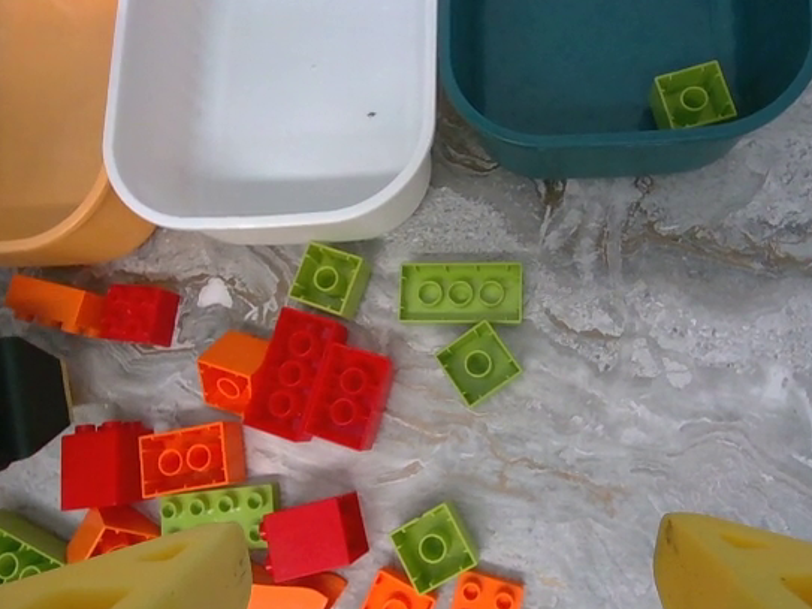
Is the gripper more to the left than the dark teal tray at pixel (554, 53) is? Write 1 for yes and 0 for no. Answer: 1
How much should the end effector move right or left, up or down, and forward or back to get to the lime green lego at pixel (690, 98) (cm)? Answer: You'd move 12.3 centimeters right, 5.2 centimeters up and 24.2 centimeters forward.
How far to go forward till I'm level with the small lime brick at pixel (241, 505) (cm)? Answer: 16.4 centimeters ahead.
Are my fingertips within 10 centimeters of the green square brick at pixel (434, 543)? Write 1 for yes and 0 for no. Answer: 0
How much left-right adjustment before the fingers are lined up with the small lime brick at pixel (241, 505) (cm)? Answer: 10.5 centimeters left or so.
How deep is the dark teal tray relative to the fingertips, in the gripper's pointing direction (cm)? Answer: Roughly 29.2 centimeters ahead of the tips.
